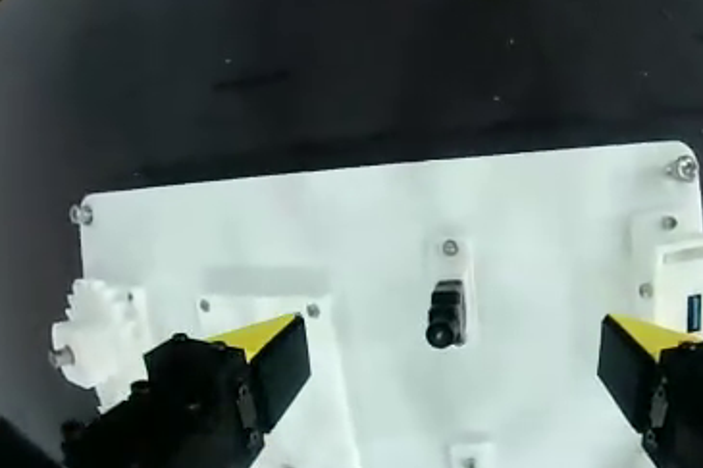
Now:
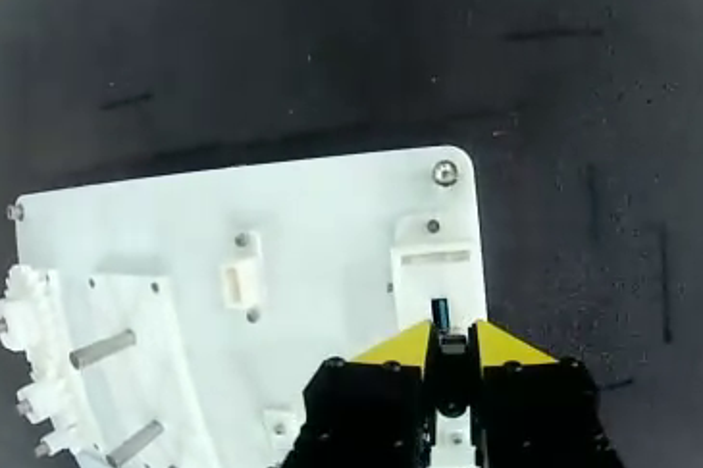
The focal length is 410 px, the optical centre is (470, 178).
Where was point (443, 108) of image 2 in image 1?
[657, 104]
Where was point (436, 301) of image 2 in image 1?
[691, 298]
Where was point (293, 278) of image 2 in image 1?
[511, 287]
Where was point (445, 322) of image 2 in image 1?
[698, 319]
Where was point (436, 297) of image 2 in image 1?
[691, 294]
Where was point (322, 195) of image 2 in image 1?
[549, 192]
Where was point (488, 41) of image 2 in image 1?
[686, 40]
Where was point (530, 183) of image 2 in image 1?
out of view
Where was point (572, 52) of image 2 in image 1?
out of view
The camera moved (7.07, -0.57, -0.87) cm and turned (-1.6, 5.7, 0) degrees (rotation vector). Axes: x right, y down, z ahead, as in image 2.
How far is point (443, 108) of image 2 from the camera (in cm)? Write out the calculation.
Same point in image 1: (657, 104)
Lens distortion: too large to triangulate
Estimated depth ≈ 16.4 cm
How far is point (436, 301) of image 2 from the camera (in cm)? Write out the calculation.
Same point in image 1: (691, 298)
Lens distortion: too large to triangulate
Estimated depth ≈ 13.1 cm
